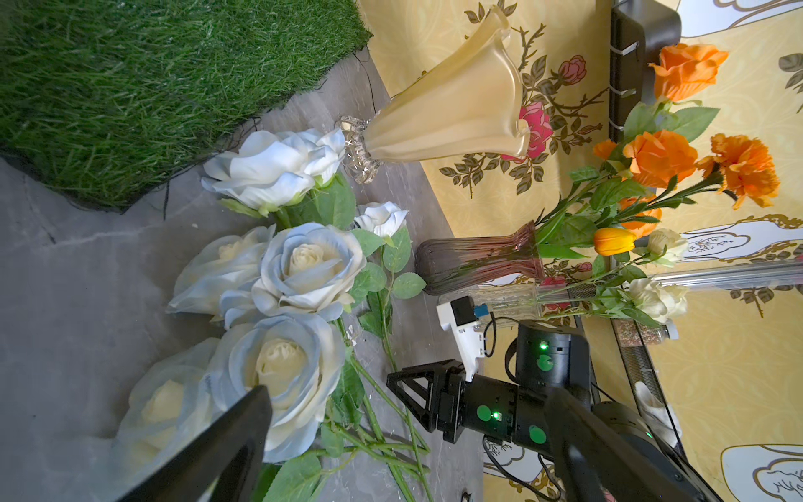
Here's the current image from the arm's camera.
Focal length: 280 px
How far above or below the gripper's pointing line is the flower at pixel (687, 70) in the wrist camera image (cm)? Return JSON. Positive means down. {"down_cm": -10.8}
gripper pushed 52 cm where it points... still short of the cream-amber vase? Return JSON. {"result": false}
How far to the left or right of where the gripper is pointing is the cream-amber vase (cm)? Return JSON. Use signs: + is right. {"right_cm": 5.7}
